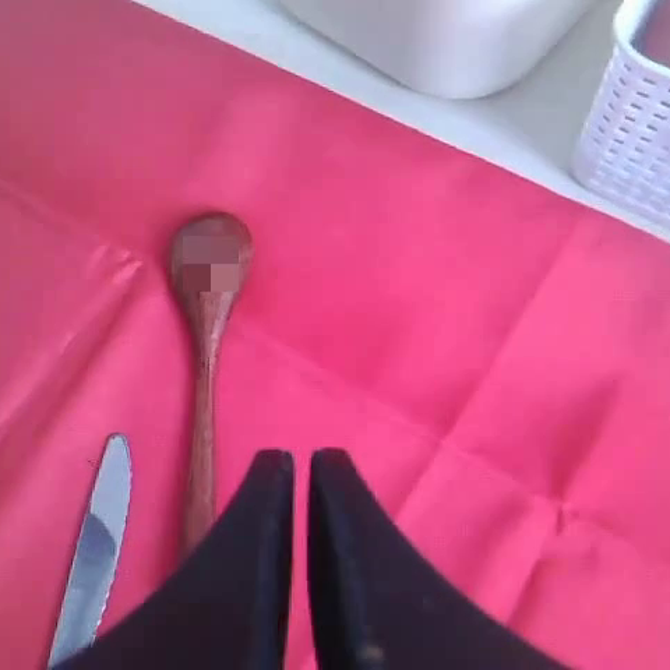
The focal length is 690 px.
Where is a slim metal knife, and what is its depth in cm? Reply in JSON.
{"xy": [94, 566], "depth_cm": 26.8}
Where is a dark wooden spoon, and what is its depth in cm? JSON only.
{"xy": [211, 251], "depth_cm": 30.9}
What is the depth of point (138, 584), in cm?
26.6
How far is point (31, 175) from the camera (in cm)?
33.7
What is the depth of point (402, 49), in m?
0.33
